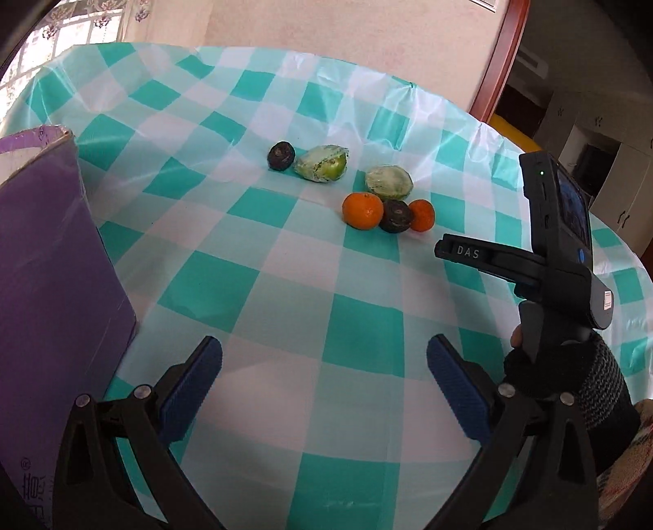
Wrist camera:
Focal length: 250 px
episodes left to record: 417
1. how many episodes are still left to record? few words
417 episodes
2. Which is the more distant of the orange at pixel (x=362, y=211) and the checked tablecloth at pixel (x=286, y=253)? Tell me briefly.
The orange, I'd say.
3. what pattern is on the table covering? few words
teal and white checks
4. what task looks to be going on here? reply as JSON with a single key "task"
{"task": "using a hand-held gripper to pick up or sort produce on a table"}
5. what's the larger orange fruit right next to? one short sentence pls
It is next to a dark, wrinkled round fruit.
6. I need to know: is point (x=184, y=275) nearer the camera than point (x=412, y=126) is? Return a boolean.
true
